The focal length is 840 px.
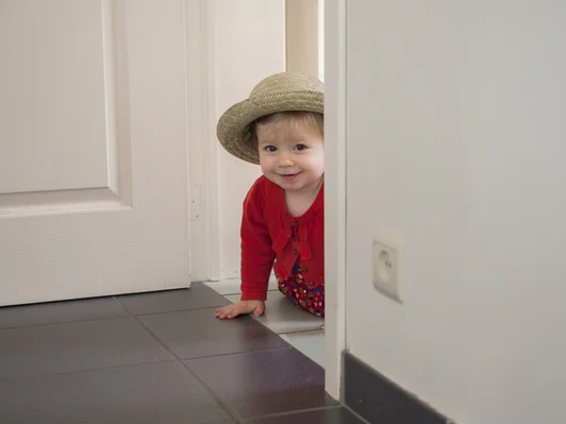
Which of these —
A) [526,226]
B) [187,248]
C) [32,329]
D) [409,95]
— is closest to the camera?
[526,226]

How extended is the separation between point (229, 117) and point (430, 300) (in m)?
0.82

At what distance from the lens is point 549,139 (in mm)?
787

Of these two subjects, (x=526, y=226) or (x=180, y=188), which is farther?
(x=180, y=188)

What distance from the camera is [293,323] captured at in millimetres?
1719

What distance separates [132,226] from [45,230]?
0.63 ft

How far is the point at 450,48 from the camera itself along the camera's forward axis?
0.95 meters

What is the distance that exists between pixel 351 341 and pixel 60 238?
0.86 m

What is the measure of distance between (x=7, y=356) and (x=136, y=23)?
2.60ft

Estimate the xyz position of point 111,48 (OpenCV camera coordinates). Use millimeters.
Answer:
(-382, -364, 1881)

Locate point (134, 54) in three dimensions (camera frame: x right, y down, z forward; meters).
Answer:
(-0.33, -0.35, 1.89)

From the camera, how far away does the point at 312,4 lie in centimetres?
227

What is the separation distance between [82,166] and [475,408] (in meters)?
1.18

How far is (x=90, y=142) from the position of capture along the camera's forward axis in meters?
1.88

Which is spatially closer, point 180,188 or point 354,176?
point 354,176

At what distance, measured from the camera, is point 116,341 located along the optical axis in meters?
1.59

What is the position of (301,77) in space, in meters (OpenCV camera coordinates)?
(0.04, -0.27, 1.71)

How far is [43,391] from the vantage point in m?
1.32

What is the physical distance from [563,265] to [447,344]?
251 millimetres

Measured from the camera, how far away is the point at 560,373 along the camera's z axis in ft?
2.61

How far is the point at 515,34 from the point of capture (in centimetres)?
83

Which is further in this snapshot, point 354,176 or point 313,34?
point 313,34

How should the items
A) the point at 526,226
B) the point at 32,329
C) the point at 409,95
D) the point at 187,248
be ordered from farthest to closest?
the point at 187,248 → the point at 32,329 → the point at 409,95 → the point at 526,226
